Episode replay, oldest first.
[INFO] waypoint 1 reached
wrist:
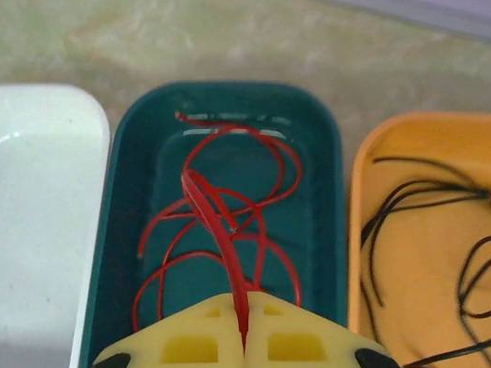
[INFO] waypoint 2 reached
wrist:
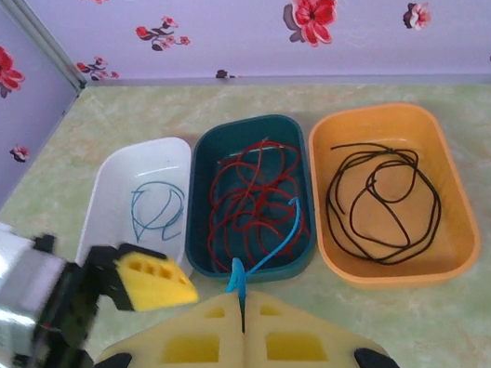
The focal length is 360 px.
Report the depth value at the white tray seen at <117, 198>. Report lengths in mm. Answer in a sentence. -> The white tray seen at <117, 198> appears at a camera distance of 597 mm.
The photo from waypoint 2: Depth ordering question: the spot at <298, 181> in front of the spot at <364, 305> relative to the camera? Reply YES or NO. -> NO
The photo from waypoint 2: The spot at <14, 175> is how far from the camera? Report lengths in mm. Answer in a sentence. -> The spot at <14, 175> has a depth from the camera of 790 mm.
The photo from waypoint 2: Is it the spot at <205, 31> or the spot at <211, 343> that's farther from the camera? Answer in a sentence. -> Measured from the camera, the farther of the spot at <205, 31> and the spot at <211, 343> is the spot at <205, 31>.
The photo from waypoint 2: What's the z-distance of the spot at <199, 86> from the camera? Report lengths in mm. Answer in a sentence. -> The distance between the lens and the spot at <199, 86> is 732 mm.
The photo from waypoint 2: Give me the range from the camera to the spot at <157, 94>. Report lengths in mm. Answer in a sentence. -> Seen from the camera, the spot at <157, 94> lies at a depth of 756 mm.
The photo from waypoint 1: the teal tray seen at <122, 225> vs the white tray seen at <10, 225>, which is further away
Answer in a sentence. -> Of the pair the teal tray seen at <122, 225> and the white tray seen at <10, 225>, the one farther out is the white tray.
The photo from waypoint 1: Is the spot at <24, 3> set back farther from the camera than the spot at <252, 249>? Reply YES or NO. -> YES
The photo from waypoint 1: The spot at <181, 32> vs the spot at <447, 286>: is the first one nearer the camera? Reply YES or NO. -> NO
